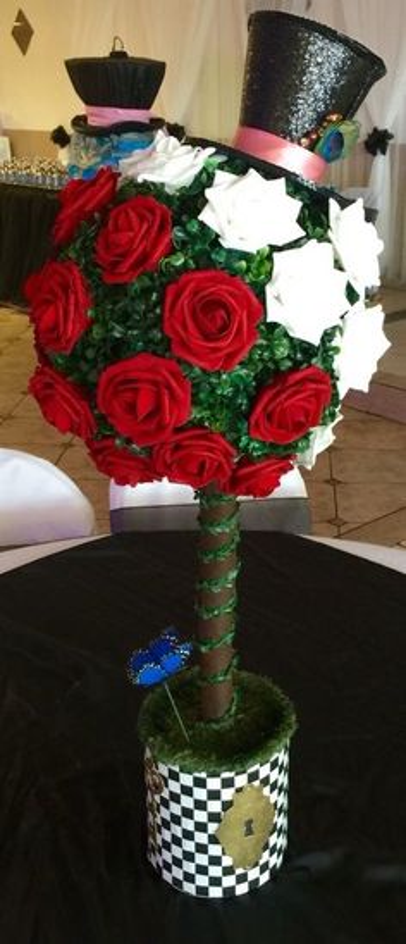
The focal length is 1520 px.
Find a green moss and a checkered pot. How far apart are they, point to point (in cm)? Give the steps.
Green moss: pixel (217, 738), depth: about 145.2 cm
Checkered pot: pixel (205, 826), depth: about 142.3 cm
Gap across the image: about 7.8 cm
Depth gap = 145.2 - 142.3 = 2.9 cm
Distance = sqrt(gap across the image^2 + depth gap^2) = sqrt(7.8^2 + 2.9^2) = 8.3 cm
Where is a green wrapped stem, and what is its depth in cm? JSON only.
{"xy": [217, 602], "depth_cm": 140.3}
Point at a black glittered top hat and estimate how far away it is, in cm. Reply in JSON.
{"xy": [298, 90], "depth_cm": 138.3}
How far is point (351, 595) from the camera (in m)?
2.029
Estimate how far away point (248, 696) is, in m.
1.510
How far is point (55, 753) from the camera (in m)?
1.678
